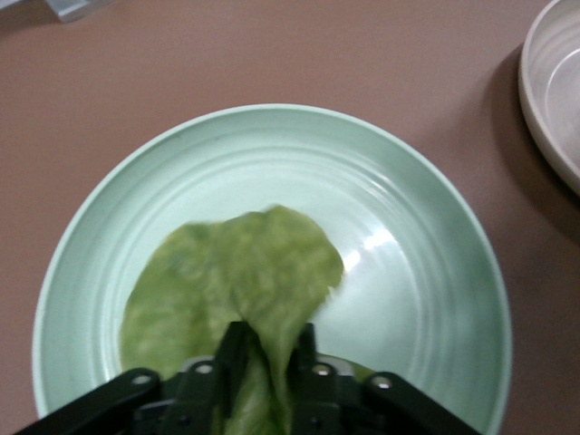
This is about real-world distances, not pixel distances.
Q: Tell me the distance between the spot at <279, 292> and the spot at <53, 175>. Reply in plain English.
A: The direct distance between the spot at <279, 292> and the spot at <53, 175> works out to 6.2in.
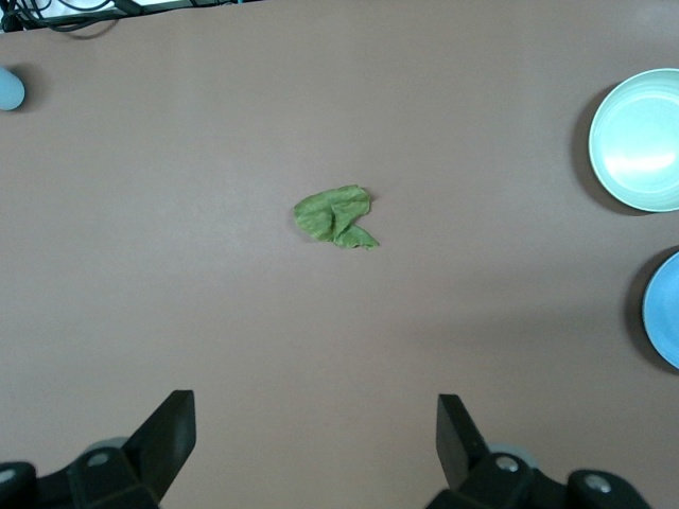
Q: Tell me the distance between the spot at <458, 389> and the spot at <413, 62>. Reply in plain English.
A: The direct distance between the spot at <458, 389> and the spot at <413, 62> works out to 19.8in.
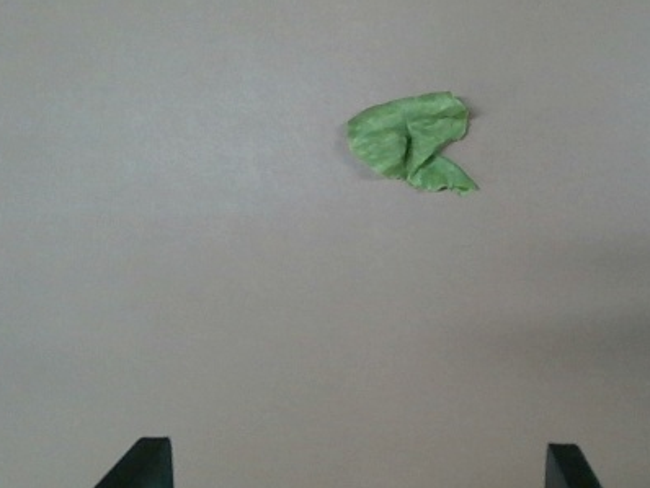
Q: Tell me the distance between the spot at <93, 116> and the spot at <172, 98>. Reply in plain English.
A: The direct distance between the spot at <93, 116> and the spot at <172, 98> works out to 3.3in.
